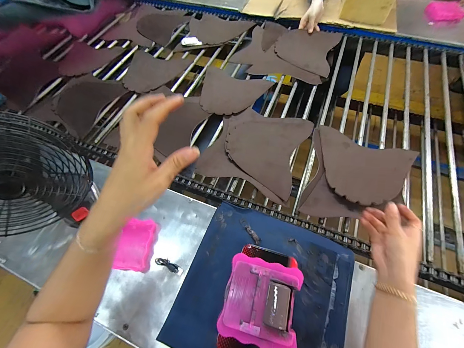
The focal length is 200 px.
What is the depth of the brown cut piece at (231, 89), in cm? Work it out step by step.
Edges: (206, 71), (270, 88)
Physical size: about 22.7 cm
Size in the image = sqrt((270 - 206)^2 + (88 - 71)^2) = 66 px
Depth = focal length * physical size / size in the image = 200 * 22.7 / 66 = 68.8 cm
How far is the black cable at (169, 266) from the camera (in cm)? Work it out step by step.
Edges: (155, 258), (182, 273)
Physical size: about 6.6 cm
Size in the image = sqrt((182 - 155)^2 + (273 - 258)^2) = 31 px
Depth = focal length * physical size / size in the image = 200 * 6.6 / 31 = 42.6 cm
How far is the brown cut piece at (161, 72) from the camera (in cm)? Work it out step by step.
Edges: (133, 55), (188, 65)
Physical size: about 21.4 cm
Size in the image = sqrt((188 - 133)^2 + (65 - 55)^2) = 56 px
Depth = focal length * physical size / size in the image = 200 * 21.4 / 56 = 76.4 cm
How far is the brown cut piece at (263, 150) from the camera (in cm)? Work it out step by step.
Edges: (311, 122), (283, 203)
Physical size: about 24.8 cm
Size in the image = sqrt((311 - 283)^2 + (203 - 122)^2) = 86 px
Depth = focal length * physical size / size in the image = 200 * 24.8 / 86 = 57.7 cm
